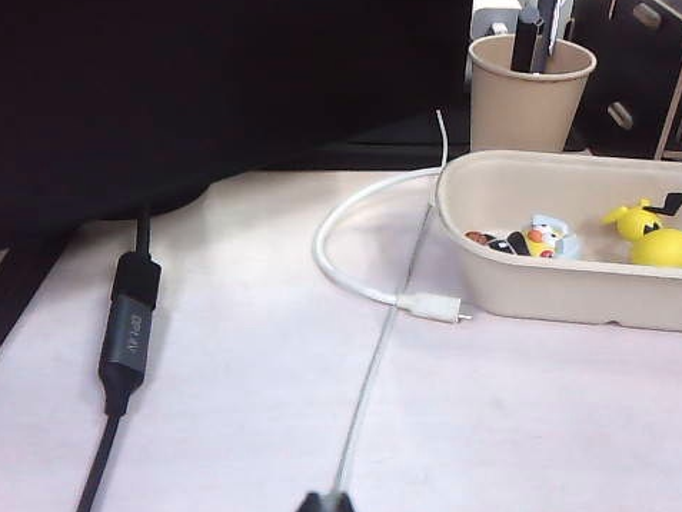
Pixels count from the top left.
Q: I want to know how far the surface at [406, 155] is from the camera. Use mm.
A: 462
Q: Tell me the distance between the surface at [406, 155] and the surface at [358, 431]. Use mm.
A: 244
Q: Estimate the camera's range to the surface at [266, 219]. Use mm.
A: 405
